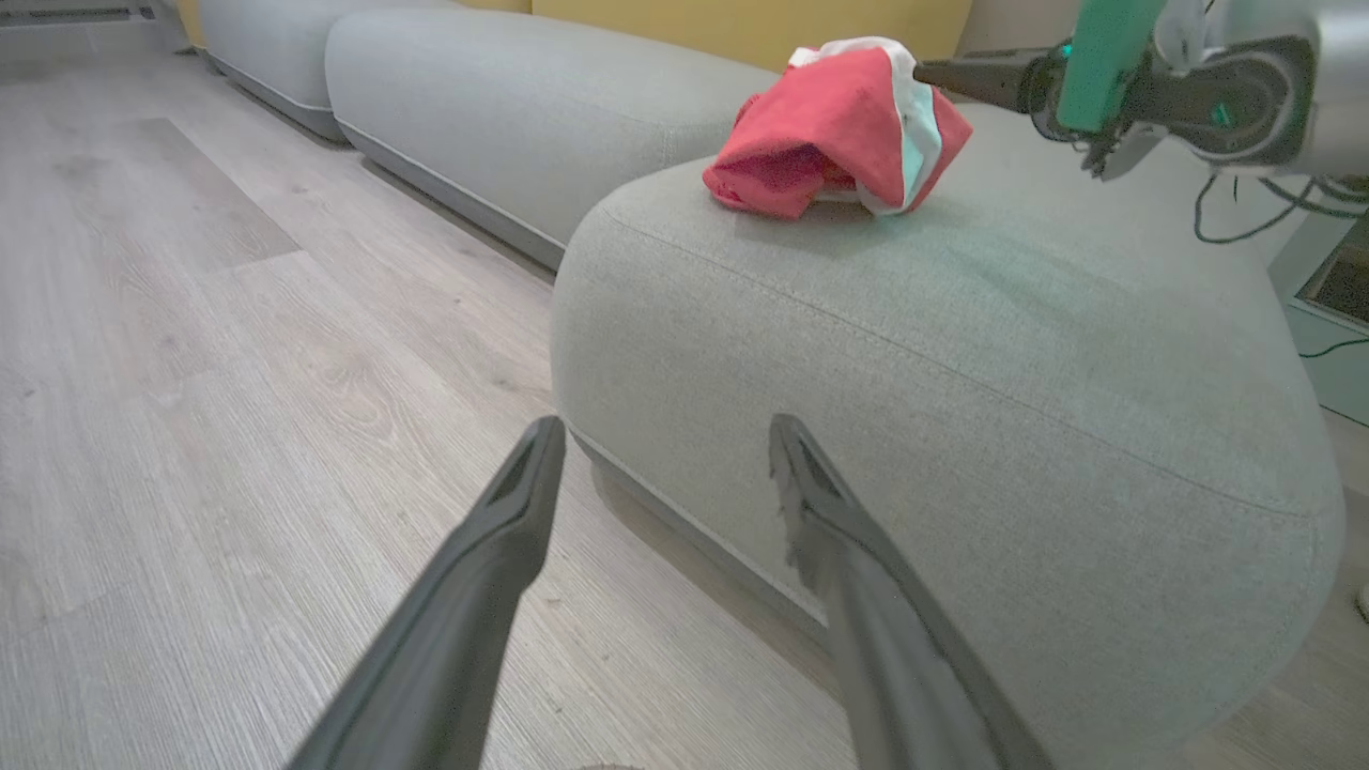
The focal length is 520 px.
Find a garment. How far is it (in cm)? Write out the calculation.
Position in the image: (852, 135)
Opposite edges: (772, 215), (912, 71)
Size in pixels = sqrt((912 - 772)^2 + (215 - 71)^2) = 201 px
Actual size ≈ 13.7 cm
Distance = focal length * actual size / size in pixels = 520 * 13.7 / 201 = 35.4 cm
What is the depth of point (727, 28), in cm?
117.6
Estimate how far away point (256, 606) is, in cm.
46.9
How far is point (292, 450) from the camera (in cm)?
61.5
